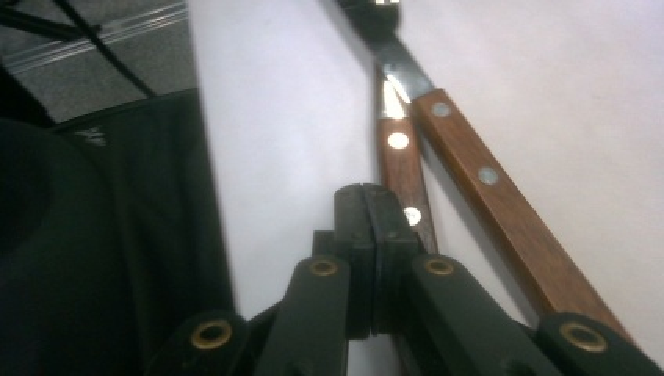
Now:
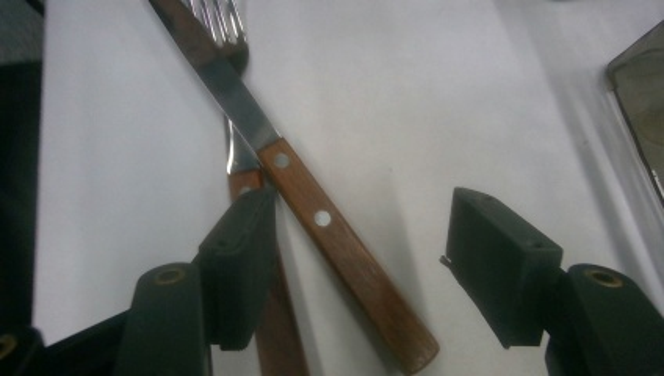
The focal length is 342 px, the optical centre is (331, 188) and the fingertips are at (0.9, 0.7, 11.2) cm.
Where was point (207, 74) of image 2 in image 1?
[363, 23]
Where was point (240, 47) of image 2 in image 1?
[392, 5]
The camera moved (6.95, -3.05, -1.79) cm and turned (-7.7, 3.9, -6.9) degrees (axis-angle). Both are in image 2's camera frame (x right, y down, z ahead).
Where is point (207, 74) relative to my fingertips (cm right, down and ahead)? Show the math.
In image 1: (363, 23)
Lens distortion: small
Without the rotation = (363, 23) rotated by (7.7, -3.9, 6.9) degrees = (365, -32)
Shift in x = 365 - 207 = 158 px
Pixels from centre = 365 - 331 = 34 px
Depth = (focal length * move right - pixels from centre * move ahead) / shift = (342 * 6.95 - 34 * (-1.79)) / 158 = (2376.9 - (-60.86)) / 158 = 2437.76 / 158 = 15.4 cm
Right of the camera = (x - centre x) * depth / focal length = (207 - 331) * 15.4 / 342 = -5.6 cm
Down from the camera = (y - centre y) * depth / focal length = (74 - 188) * 15.4 / 342 = -5.1 cm
From the fingertips = (right, down, depth) - fingertips = (-5.6, -5.1, 15.4) - (0.9, 0.7, 11.2) = (-6.5, -5.8, 4.2) cm
Is that point where the fingertips would close? no
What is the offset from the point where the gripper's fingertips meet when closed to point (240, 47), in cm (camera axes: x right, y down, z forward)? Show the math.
In image 1: (392, 5)
Lens distortion: small
Without the rotation = (392, 5) rotated by (7.7, -3.9, 6.9) degrees = (398, -48)
Shift in x = 398 - 240 = 158 px
Pixels from centre = 398 - 331 = 67 px
Depth = (focal length * move right - pixels from centre * move ahead) / shift = (342 * 6.95 - 67 * (-1.79)) / 158 = (2376.9 - (-119.93)) / 158 = 2496.83 / 158 = 15.8 cm
Right of the camera = (x - centre x) * depth / focal length = (240 - 331) * 15.8 / 342 = -4.2 cm
Down from the camera = (y - centre y) * depth / focal length = (47 - 188) * 15.8 / 342 = -6.5 cm
From the fingertips = (right, down, depth) - fingertips = (-4.2, -6.5, 15.8) - (0.9, 0.7, 11.2) = (-5.1, -7.2, 4.6) cm
Is that point where the fingertips would close? no
